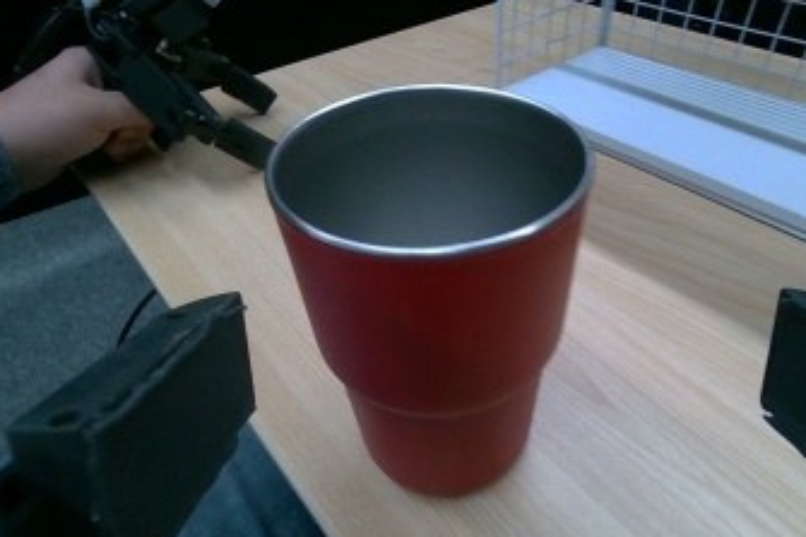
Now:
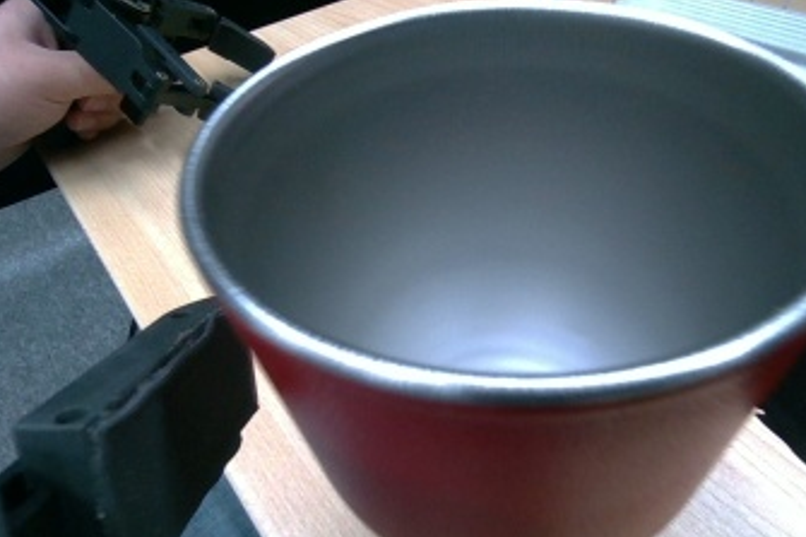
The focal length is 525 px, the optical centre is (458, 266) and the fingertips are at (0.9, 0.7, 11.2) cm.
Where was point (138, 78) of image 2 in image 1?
[171, 114]
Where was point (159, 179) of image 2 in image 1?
[181, 194]
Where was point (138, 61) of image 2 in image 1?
[172, 101]
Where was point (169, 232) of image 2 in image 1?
[191, 236]
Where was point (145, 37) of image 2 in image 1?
[177, 82]
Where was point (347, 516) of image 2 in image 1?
[331, 435]
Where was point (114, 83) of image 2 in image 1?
[151, 117]
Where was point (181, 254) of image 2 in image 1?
[202, 253]
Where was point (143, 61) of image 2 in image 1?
[176, 101]
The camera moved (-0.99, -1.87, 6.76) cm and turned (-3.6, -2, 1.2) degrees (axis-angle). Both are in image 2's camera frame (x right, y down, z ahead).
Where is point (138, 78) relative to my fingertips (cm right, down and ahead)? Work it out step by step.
Match in image 1: (171, 114)
Lens distortion: small
Corrected for the turn = (171, 114) rotated by (3.6, 2, -1.2) degrees = (186, 87)
Parallax in x = 186 - 138 = 48 px
Pixels from centre = 186 - 458 = -272 px
Depth = (focal length * move right - pixels from centre * move ahead) / parallax = (525 * (-0.99) - (-272) * 6.76) / 48 = (-519.75 - (-1838.72)) / 48 = 1318.97 / 48 = 27.5 cm
Right of the camera ~ -17.0 cm
Down from the camera ~ -10.0 cm
From the fingertips = (right, down, depth) - fingertips = (-17.0, -10.0, 27.5) - (0.9, 0.7, 11.2) = (-17.9, -10.7, 16.3) cm
Would the fingertips close on that exact spot? no
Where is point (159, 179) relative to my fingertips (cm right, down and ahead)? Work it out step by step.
Match in image 1: (181, 194)
Lens distortion: small
Corrected for the turn = (181, 194) rotated by (3.6, 2, -1.2) degrees = (200, 167)
Parallax in x = 200 - 159 = 41 px
Pixels from centre = 200 - 458 = -258 px
Depth = (focal length * move right - pixels from centre * move ahead) / parallax = (525 * (-0.99) - (-258) * 6.76) / 41 = (-519.75 - (-1744.08)) / 41 = 1224.33 / 41 = 29.9 cm
Right of the camera = (x - centre x) * depth / focal length = (159 - 458) * 29.9 / 525 = -17.0 cm
Down from the camera = (y - centre y) * depth / focal length = (179 - 266) * 29.9 / 525 = -5.0 cm
From the fingertips = (right, down, depth) - fingertips = (-17.0, -5.0, 29.9) - (0.9, 0.7, 11.2) = (-17.9, -5.7, 18.7) cm
Would the fingertips close on that exact spot? no
